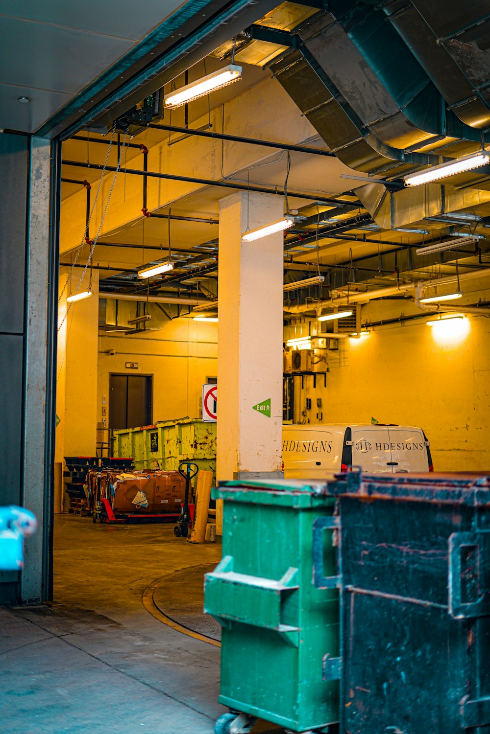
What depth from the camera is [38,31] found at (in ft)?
19.7

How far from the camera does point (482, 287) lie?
64.4 ft

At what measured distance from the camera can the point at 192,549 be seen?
11805mm

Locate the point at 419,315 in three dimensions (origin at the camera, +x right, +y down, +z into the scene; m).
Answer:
(4.85, -1.43, 21.41)

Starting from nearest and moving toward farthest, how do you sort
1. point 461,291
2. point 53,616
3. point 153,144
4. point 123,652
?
1. point 123,652
2. point 53,616
3. point 153,144
4. point 461,291

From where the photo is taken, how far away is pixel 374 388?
23.4 m

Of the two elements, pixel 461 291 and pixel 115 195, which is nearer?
pixel 115 195

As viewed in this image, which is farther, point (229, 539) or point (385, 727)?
point (229, 539)

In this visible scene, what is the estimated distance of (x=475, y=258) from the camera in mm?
18266

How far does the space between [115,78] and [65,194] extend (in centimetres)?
1025

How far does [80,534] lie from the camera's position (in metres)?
13.7

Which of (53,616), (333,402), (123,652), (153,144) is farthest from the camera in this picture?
(333,402)

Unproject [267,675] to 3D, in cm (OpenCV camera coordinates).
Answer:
(12, 161, 402)

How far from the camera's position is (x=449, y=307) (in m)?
19.2

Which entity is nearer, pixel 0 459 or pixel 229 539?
pixel 229 539

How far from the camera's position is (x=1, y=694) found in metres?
4.99

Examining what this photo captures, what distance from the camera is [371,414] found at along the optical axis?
2339 cm

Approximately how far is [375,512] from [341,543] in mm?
273

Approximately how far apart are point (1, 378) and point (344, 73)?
4681 millimetres

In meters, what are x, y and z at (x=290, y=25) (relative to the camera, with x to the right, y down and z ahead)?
(0.48, -3.61, 8.12)

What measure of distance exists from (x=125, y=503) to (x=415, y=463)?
636 centimetres

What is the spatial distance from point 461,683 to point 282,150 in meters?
8.81

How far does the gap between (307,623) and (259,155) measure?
8.42 meters
